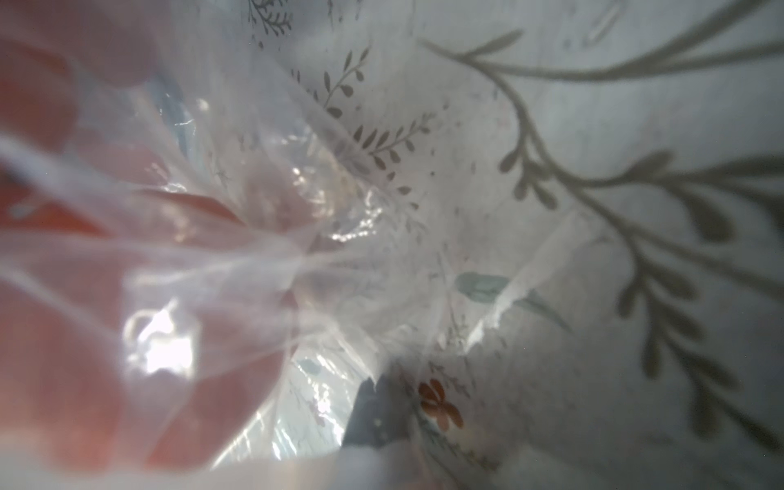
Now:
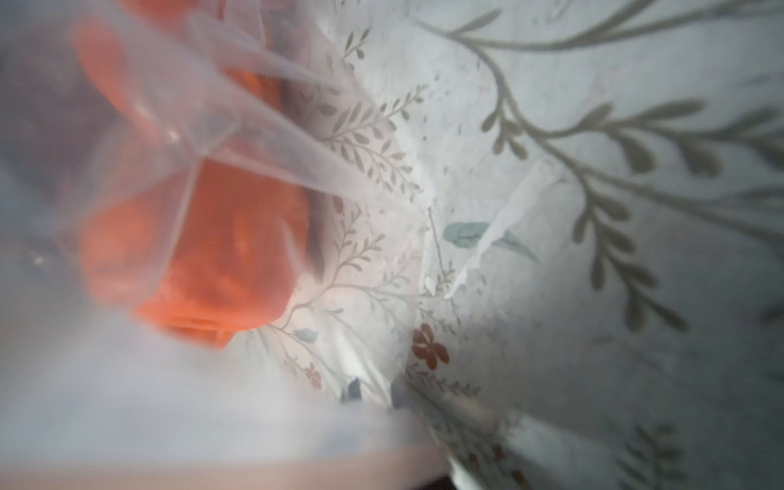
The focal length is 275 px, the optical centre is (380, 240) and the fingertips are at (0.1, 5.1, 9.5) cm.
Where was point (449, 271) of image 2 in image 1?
[462, 325]
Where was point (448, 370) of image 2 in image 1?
[461, 435]
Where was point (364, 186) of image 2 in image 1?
[367, 219]
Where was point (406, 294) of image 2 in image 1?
[412, 343]
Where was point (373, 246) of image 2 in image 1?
[377, 285]
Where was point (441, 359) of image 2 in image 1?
[453, 422]
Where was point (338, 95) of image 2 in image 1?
[337, 118]
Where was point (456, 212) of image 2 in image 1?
[470, 260]
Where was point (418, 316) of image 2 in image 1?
[426, 368]
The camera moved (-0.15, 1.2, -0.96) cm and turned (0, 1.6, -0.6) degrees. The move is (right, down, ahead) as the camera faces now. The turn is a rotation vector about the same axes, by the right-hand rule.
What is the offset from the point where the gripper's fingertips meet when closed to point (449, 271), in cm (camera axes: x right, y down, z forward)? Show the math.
Same point in image 1: (462, 325)
Lens distortion: small
Without the rotation = (462, 325) rotated by (0, -1.6, 0.6) degrees = (453, 325)
Parallax in y = 325 − 271 = 54 px
Pixels from centre = 325 − 240 = 85 px
Depth = (focal length × move down − pixels from centre × move ahead) ÷ parallax = (275 × 1.2 − 85 × (-0.96)) ÷ 54 = (330 − (-81.6)) ÷ 54 = 411.6 ÷ 54 = 7.6 cm
Right of the camera = (x − centre x) × depth ÷ focal length = (449 − 380) × 7.6 ÷ 275 = 1.9 cm
Down from the camera = (y − centre y) × depth ÷ focal length = (271 − 240) × 7.6 ÷ 275 = 0.9 cm
From the fingertips = (right, down, depth) − fingertips = (1.9, 0.9, 7.6) − (0.1, 5.1, 9.5) = (1.8, -4.2, -1.9) cm
Would closing now pinch that exact spot? no
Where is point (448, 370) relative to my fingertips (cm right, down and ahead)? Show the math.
Same point in image 1: (461, 435)
Lens distortion: small
Without the rotation = (461, 435) rotated by (0, -1.6, 0.6) degrees = (451, 434)
Parallax in y = 434 − 370 = 64 px
Pixels from centre = 434 − 240 = 194 px
Depth = (focal length × move down − pixels from centre × move ahead) ÷ parallax = (275 × 1.2 − 194 × (-0.96)) ÷ 64 = (330 − (-186.24)) ÷ 64 = 516.24 ÷ 64 = 8.1 cm
Right of the camera ≈ 2.0 cm
Down from the camera ≈ 3.6 cm
From the fingertips = (right, down, depth) − fingertips = (2.0, 3.6, 8.1) − (0.1, 5.1, 9.5) = (1.9, -1.5, -1.4) cm
Would closing now pinch that exact spot? no
